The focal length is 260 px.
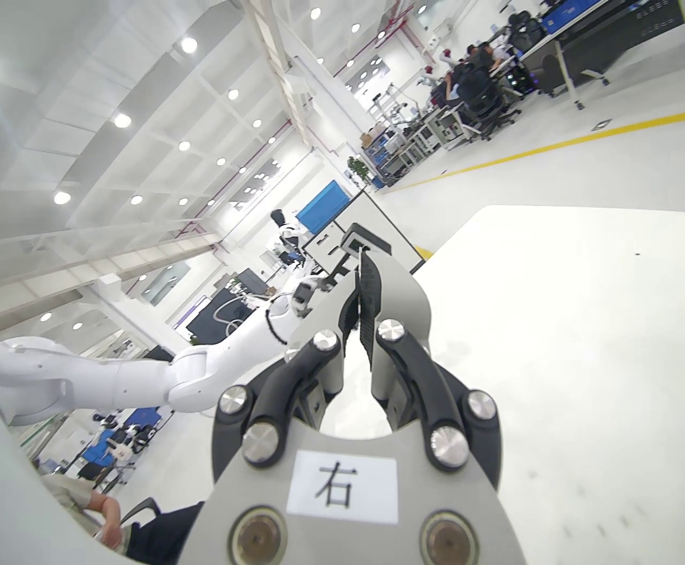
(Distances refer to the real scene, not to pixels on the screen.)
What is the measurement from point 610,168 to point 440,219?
1727 mm

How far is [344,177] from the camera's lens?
657.7cm

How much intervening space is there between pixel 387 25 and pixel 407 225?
552.5 centimetres

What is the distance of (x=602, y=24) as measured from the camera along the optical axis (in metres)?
1.819

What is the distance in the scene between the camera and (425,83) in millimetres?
5805

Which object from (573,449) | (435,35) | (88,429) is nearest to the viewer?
(573,449)

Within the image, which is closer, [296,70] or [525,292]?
[525,292]

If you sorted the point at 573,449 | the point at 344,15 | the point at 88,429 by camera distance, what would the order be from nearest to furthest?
the point at 573,449 < the point at 88,429 < the point at 344,15

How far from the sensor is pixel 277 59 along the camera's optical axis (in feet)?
13.028

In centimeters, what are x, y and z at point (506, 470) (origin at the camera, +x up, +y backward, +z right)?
(-19.4, -23.2, 15.5)

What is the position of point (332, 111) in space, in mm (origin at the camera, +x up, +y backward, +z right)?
(3081, -4875, -254)

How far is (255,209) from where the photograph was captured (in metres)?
6.384

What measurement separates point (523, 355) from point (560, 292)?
102mm

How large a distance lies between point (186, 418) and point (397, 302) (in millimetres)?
5417

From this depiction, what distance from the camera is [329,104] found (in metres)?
4.816

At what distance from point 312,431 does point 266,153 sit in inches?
289.60

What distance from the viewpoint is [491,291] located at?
43.2 cm

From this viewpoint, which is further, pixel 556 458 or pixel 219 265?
pixel 219 265

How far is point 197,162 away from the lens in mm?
5171

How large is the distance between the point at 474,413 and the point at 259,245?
6664 millimetres

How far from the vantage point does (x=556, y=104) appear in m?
2.909

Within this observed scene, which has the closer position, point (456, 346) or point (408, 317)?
point (408, 317)

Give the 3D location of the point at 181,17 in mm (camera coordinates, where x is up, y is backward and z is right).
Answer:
(2941, -2663, -1916)
